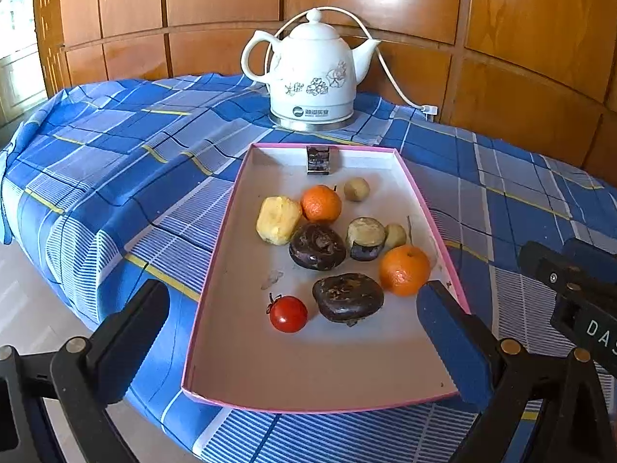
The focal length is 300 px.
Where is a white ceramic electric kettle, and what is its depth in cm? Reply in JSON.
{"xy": [314, 74], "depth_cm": 42.7}
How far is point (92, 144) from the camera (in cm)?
46.1
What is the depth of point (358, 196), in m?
0.312
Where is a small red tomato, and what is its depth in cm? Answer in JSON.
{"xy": [288, 314], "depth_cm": 18.7}
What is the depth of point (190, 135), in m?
0.451
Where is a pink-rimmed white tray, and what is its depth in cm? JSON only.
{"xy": [222, 258], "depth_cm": 24.1}
